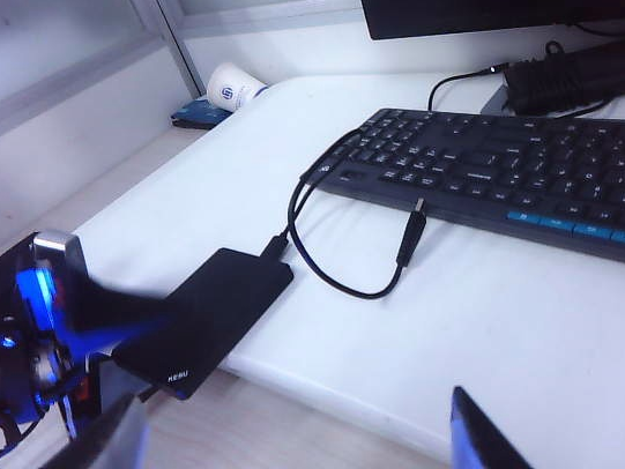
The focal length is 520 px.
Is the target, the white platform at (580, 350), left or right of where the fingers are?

right

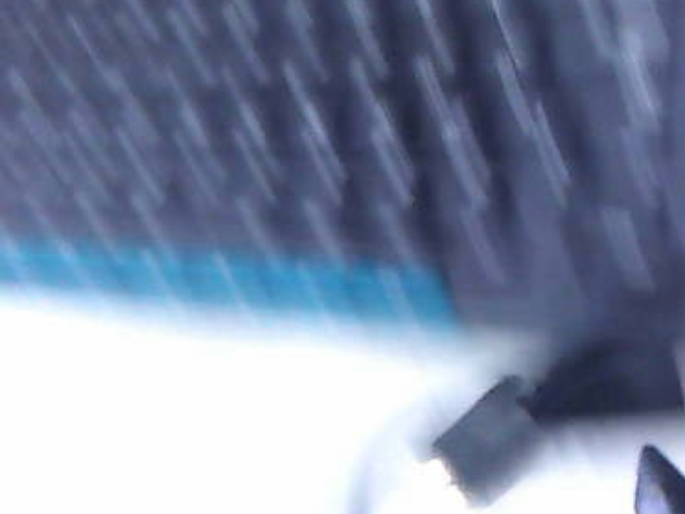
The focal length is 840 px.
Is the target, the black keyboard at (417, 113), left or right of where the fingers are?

right

